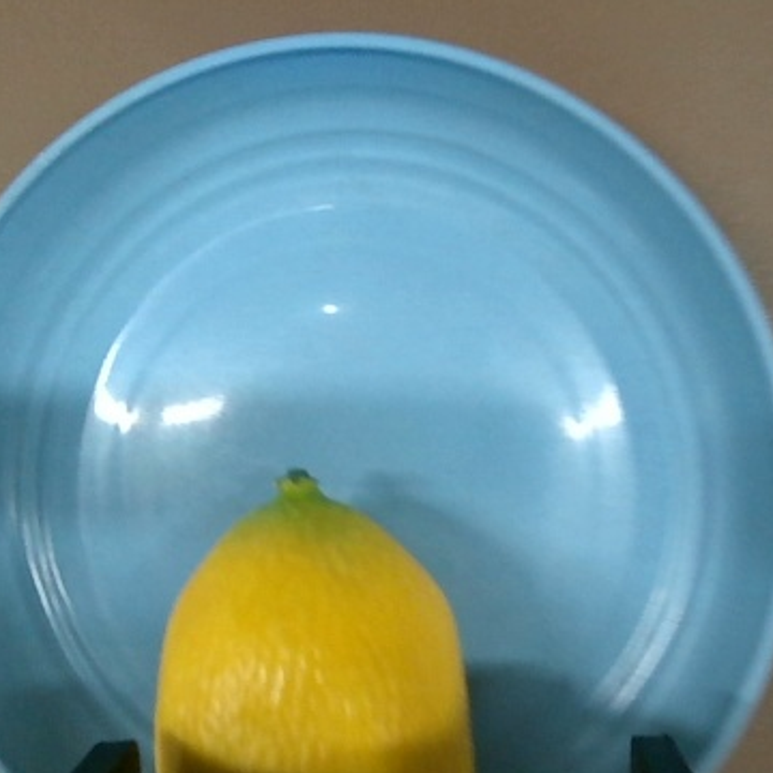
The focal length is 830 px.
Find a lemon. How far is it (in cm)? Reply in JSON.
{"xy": [316, 765], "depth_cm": 14.3}
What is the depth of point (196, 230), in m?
0.202
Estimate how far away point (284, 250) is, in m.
0.201
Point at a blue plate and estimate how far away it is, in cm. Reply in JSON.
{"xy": [374, 260], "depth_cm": 19.9}
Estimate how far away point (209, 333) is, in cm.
20.4
